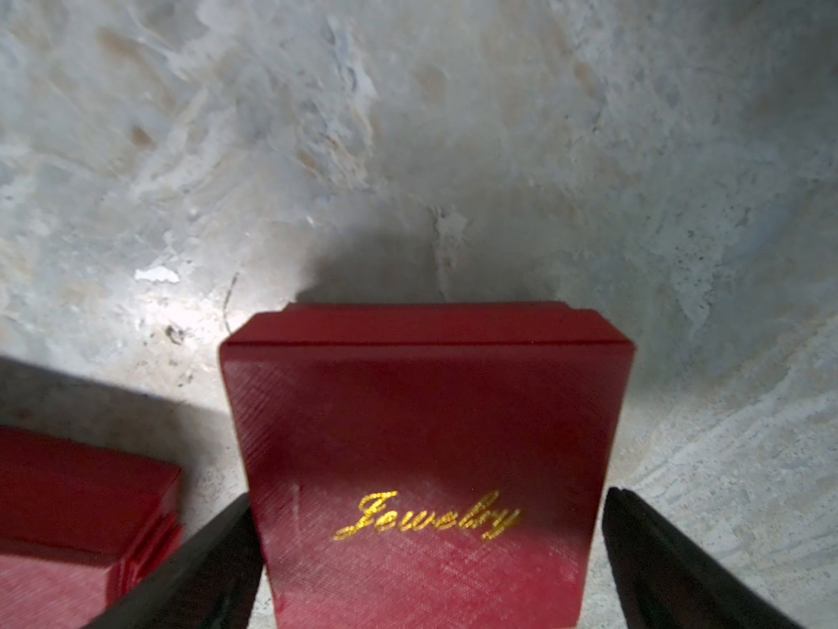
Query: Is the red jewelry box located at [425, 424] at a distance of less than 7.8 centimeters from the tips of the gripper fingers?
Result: yes
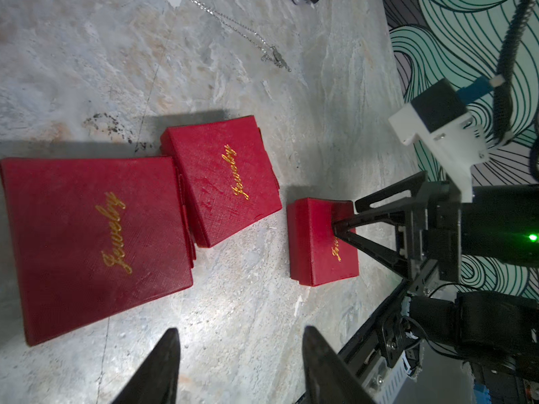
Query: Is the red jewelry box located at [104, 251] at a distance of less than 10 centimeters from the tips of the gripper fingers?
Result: yes
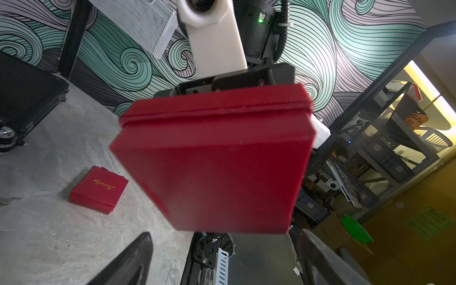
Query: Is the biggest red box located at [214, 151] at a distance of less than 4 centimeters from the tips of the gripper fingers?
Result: no
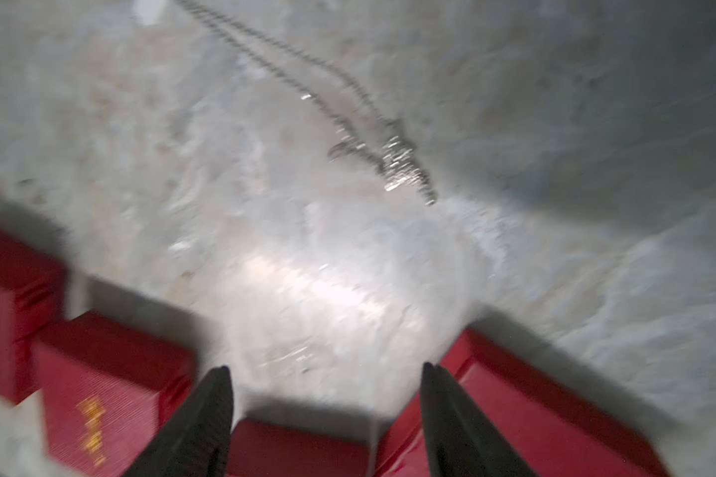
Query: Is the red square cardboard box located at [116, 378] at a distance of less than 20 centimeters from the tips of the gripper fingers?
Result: yes
